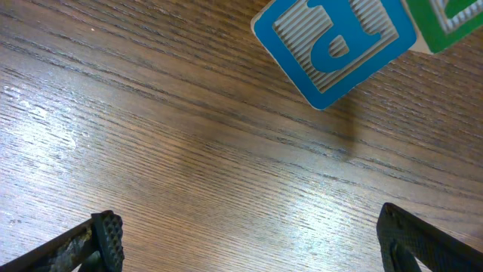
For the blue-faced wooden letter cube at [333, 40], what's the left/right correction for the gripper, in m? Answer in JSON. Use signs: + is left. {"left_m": -0.023}
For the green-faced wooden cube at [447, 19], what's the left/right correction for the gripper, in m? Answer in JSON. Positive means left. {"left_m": -0.048}
